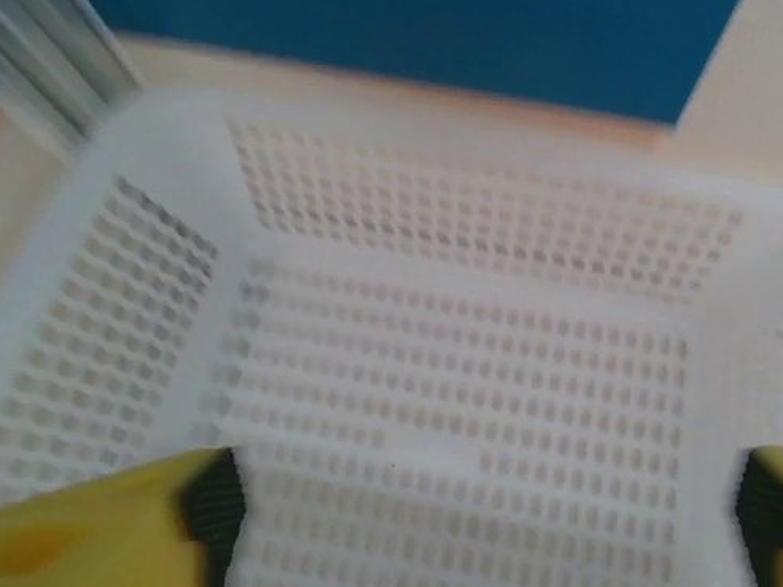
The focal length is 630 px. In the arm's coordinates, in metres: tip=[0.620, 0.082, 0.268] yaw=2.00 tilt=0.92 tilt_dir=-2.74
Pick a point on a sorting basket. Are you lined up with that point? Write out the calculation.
Sorting basket: at (446, 129)
Spot straight below the gripper: (471, 536)
Gap right in the picture: about -0.012 m
Gap up in the picture: about 0.163 m
Picture right, in the arm's axes = (cos(yaw), sin(yaw)) = (cos(2.00), sin(2.00)) = (-0.416, 0.909)
Picture up, in the arm's axes = (-sin(yaw), cos(yaw)) = (-0.909, -0.416)
Move = gap right * picture right + gap up * picture up = -0.012 * (-0.416, 0.909) + 0.163 * (-0.909, -0.416) = (-0.143, -0.079) m
Target = tip + move = (0.620, 0.082) + (-0.143, -0.079) = (0.477, 0.003) m
Length of the move = sqrt((-0.143)^2 + (-0.079)^2) = 0.163 m
Lined up (within 0.02 m)? 0.163 >= 0.02, so no
